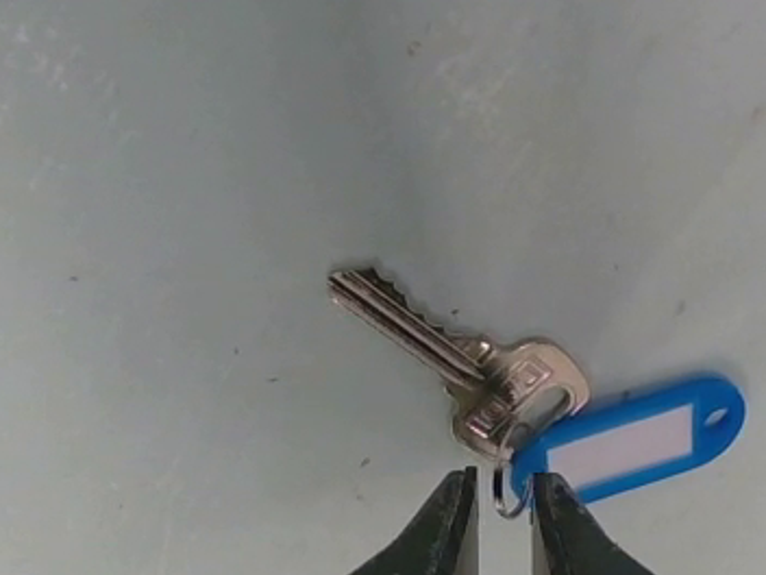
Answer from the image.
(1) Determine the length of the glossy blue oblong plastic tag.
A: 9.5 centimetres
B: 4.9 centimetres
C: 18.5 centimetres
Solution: B
